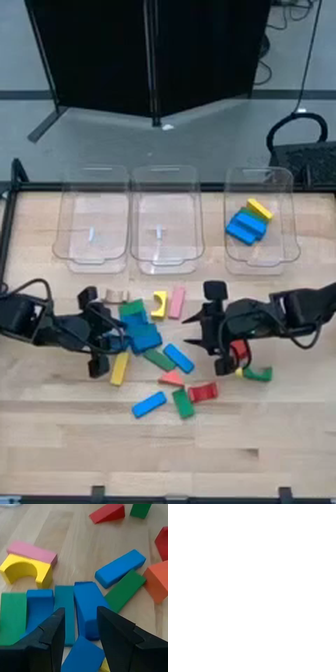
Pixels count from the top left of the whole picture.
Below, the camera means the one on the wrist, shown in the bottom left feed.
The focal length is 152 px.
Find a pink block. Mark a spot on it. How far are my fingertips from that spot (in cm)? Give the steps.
Where the fingertips would meet: pixel (79, 616), depth ≈ 11.0 cm
Pink block: pixel (31, 551), depth ≈ 21.7 cm
Ahead = object depth - fingertip depth = 21.7 - 11.0 = 10.7 cm
Right of the fingertips ≈ -5.8 cm
Down from the fingertips ≈ -7.3 cm
Total distance = √(ahead² + right² + down²) = √(10.7² + (-5.8)² + (-7.3)²) = 14.2 cm
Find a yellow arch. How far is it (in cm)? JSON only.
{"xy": [26, 570], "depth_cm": 20.3}
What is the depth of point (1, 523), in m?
0.276
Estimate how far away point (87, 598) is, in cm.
16.4
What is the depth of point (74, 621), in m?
0.162
